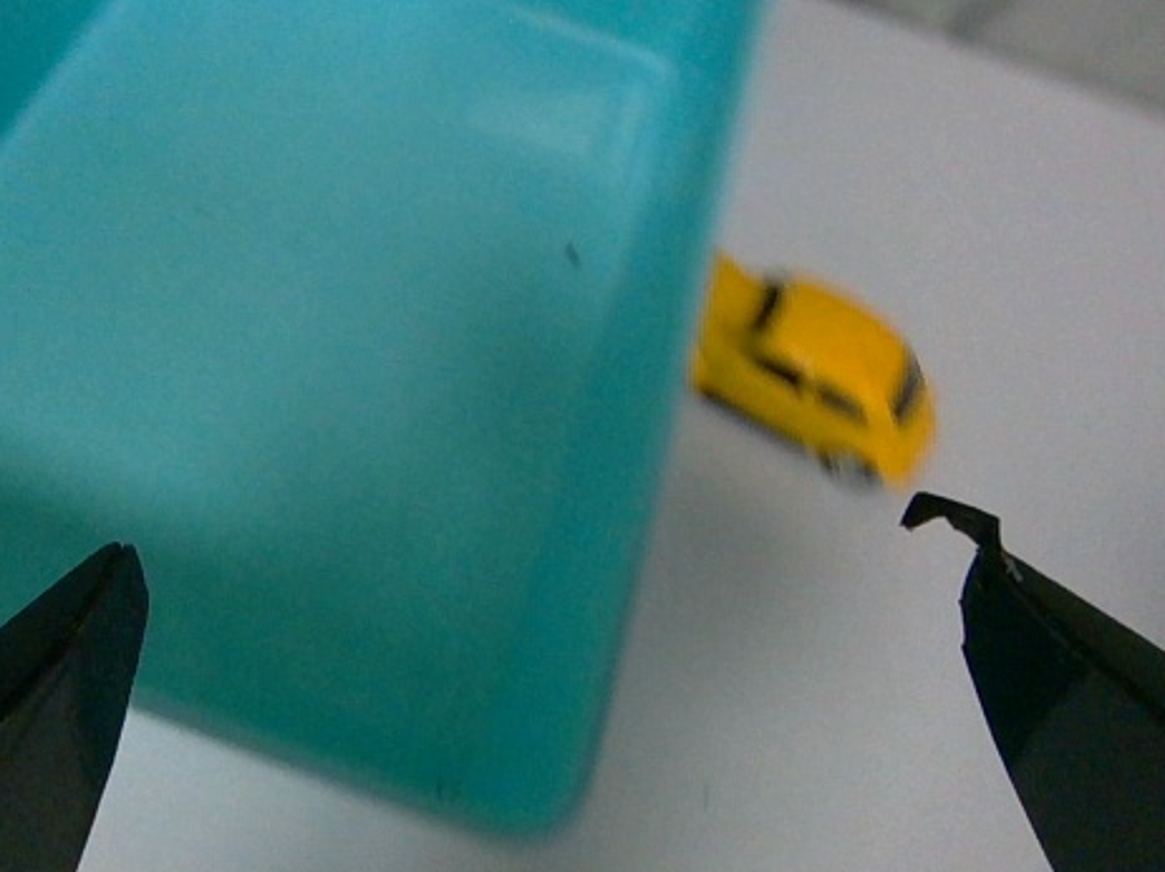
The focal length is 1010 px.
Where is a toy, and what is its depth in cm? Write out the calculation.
Pixel: (813, 371)
Endpoints: (777, 436), (855, 300)
Span in the image = √((855 - 777)² + (436 - 300)²) = 157 px
Physical span ≈ 5.1 cm
Distance from the camera = focal length · physical span / span in the image = 1010 · 5.1 / 157 = 32.8 cm
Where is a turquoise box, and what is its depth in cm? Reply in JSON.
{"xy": [243, 225], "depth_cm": 36.0}
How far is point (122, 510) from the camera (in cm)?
29.5
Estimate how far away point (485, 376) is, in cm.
34.6
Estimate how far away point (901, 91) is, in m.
0.453
